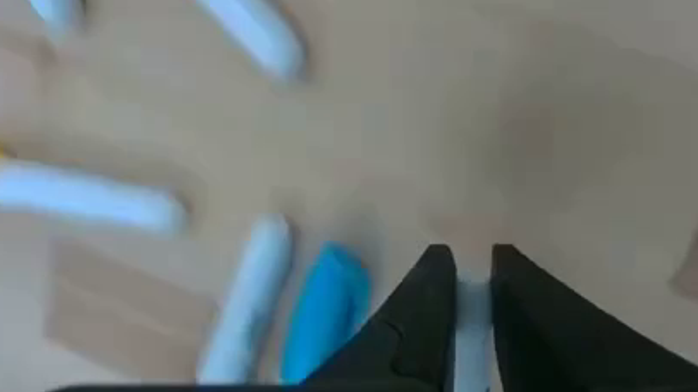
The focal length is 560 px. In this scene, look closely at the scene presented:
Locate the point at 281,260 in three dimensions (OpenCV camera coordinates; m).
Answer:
(-0.016, 0.016, 0.140)

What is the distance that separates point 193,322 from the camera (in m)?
0.161

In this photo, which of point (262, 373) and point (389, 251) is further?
point (262, 373)

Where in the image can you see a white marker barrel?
(466, 370)

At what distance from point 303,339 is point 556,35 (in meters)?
0.091

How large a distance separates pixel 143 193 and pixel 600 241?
0.360 feet

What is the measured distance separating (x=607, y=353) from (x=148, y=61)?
12.0 cm

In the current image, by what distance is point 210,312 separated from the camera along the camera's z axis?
0.518ft

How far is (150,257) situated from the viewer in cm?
15.8

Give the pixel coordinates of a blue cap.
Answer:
[320,306]

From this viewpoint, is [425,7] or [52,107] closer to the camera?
[425,7]

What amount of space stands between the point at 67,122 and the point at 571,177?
0.415 ft

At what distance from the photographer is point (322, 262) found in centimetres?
13.6

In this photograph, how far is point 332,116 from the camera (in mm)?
127

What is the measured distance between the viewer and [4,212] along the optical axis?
0.171m

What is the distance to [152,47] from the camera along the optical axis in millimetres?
137

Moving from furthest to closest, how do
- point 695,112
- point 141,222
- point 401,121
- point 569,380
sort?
point 141,222
point 401,121
point 695,112
point 569,380

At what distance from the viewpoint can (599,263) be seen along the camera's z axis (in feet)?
0.386

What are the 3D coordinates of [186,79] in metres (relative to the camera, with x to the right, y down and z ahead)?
(-0.038, -0.028, 0.137)
